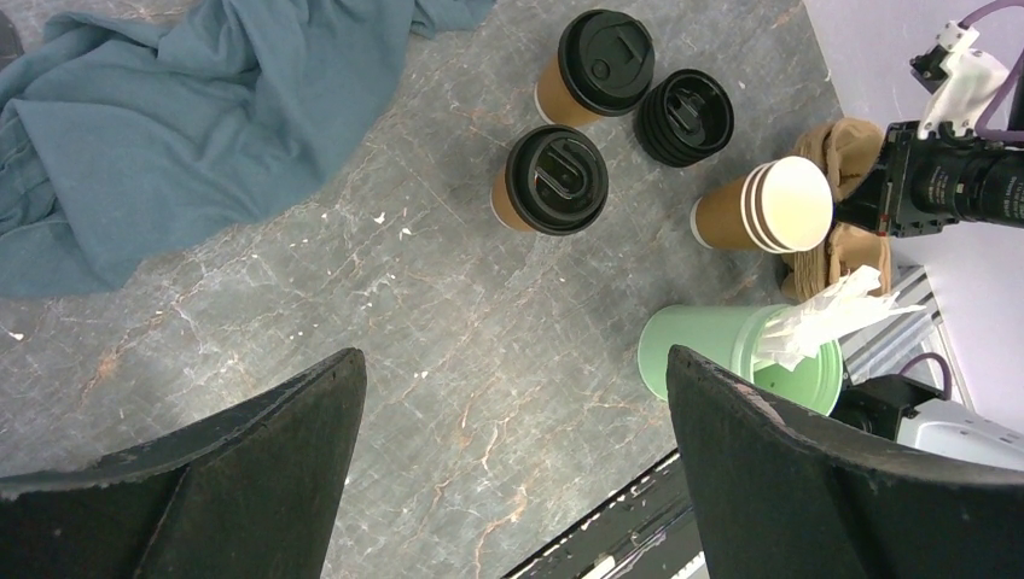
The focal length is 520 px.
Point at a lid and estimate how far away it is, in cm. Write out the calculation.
Position in the image: (606, 47)
Opposite edges: (560, 62), (653, 62)
Size in the image = 653 - 560 = 93 px
Real size ≈ 8.0 cm
Distance from the camera = focal length · real size / size in the image = 520 · 8.0 / 93 = 44.7 cm
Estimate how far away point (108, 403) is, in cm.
38.3
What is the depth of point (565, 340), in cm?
52.2
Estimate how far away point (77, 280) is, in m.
0.37
